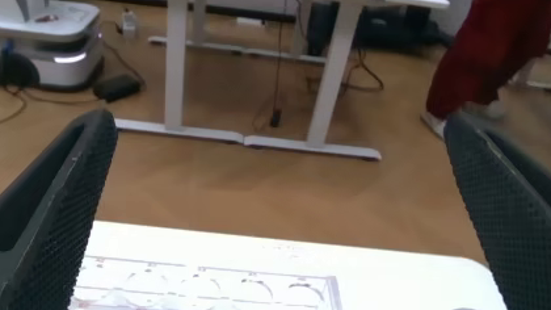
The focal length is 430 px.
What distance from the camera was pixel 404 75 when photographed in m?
2.687

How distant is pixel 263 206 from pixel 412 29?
1996 mm

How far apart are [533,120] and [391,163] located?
111.5cm

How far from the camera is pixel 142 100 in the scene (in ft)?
6.435

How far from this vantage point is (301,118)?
2070 millimetres

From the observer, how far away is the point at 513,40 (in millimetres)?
1698

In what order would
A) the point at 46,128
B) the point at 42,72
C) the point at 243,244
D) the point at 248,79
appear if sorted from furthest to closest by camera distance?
the point at 248,79 > the point at 42,72 > the point at 46,128 > the point at 243,244

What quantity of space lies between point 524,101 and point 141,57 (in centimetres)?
227.4

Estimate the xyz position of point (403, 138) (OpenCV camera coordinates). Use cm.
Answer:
(60.4, -8.0, 206.3)

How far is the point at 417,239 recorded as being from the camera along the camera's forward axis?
1.529 meters

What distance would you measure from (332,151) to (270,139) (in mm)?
267

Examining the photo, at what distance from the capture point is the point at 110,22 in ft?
8.694

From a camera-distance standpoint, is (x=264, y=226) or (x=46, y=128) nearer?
(x=264, y=226)

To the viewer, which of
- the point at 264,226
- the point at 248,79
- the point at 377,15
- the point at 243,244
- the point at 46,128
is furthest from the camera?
the point at 377,15

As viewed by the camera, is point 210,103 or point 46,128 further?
point 210,103

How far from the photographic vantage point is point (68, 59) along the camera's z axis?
1810 mm

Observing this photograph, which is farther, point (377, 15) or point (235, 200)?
point (377, 15)

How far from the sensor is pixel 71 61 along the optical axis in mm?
1812

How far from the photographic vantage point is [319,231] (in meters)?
1.473

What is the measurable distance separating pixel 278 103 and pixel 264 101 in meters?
0.073

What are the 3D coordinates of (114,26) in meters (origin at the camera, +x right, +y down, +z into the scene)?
(-1.012, -0.805, 2.593)

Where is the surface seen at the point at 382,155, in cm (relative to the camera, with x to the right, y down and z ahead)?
(46.9, 0.1, 191.8)

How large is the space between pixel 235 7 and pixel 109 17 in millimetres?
918
